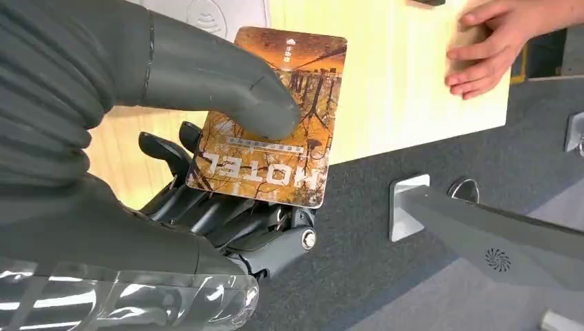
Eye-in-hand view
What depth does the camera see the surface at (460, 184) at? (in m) 1.875 m
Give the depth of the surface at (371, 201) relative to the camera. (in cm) 149.8 cm
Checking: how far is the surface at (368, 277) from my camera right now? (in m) 1.589 m
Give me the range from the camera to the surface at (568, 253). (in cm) 97.7 cm
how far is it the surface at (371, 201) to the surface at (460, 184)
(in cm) 76.8 cm
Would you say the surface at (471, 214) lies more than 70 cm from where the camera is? Yes
